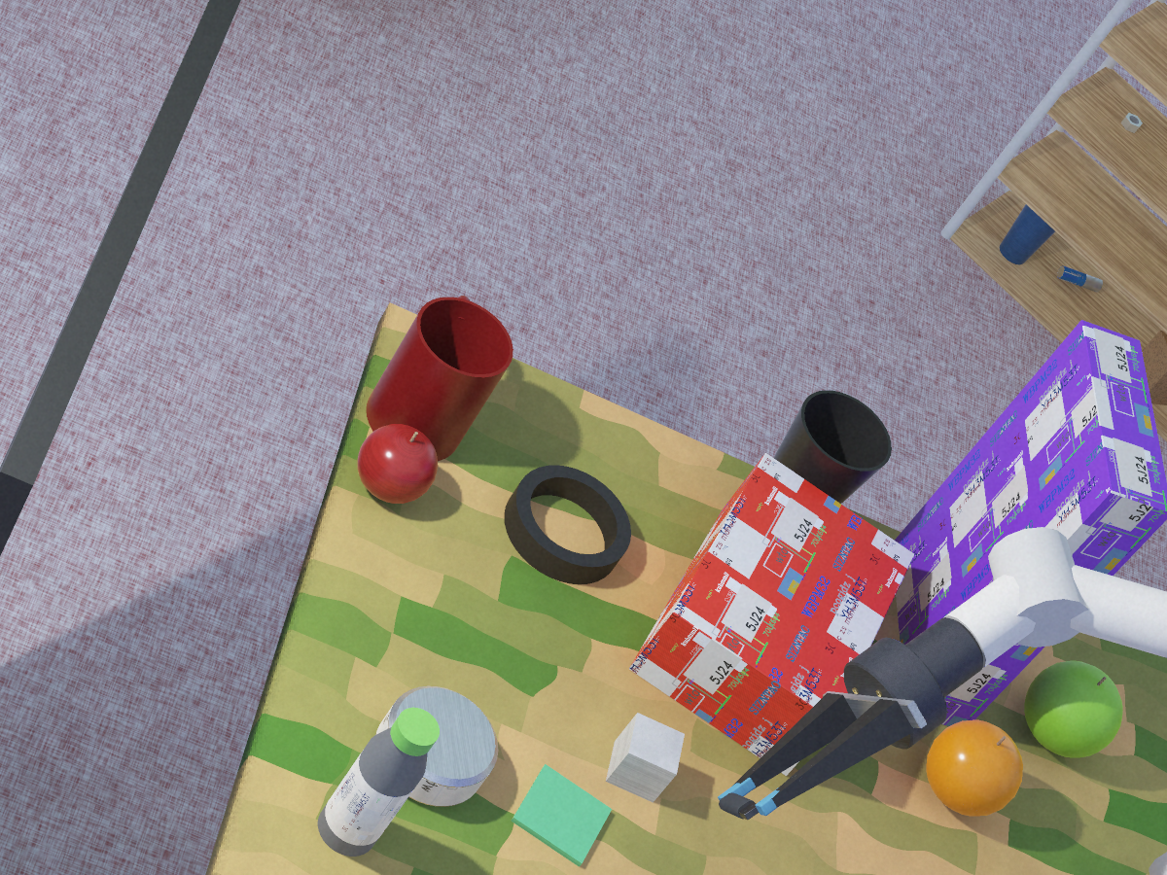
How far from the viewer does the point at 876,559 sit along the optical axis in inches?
83.99

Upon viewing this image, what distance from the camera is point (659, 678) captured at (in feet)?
6.698

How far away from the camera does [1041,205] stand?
395.8 centimetres

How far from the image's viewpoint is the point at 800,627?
204.6cm

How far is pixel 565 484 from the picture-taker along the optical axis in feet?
6.972

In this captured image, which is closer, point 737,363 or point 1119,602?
point 1119,602

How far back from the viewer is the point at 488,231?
11.841 feet

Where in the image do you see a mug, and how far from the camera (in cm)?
(436, 384), 203.1 cm

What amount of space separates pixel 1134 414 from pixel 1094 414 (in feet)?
0.120

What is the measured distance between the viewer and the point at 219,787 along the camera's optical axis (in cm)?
284.2

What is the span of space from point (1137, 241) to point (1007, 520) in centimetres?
202.1

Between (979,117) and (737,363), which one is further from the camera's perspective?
(979,117)

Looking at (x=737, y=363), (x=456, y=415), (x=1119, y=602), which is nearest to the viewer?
(x=1119, y=602)

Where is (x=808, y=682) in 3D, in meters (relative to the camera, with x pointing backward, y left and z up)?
(-2.012, -0.172, -0.187)

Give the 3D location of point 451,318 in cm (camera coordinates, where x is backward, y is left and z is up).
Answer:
(-208.4, 10.4, 9.4)

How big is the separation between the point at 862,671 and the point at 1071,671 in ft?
1.490

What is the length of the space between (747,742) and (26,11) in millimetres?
1863

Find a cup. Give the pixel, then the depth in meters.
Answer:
(835,443), 2.232 meters

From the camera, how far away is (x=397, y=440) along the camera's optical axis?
6.619ft
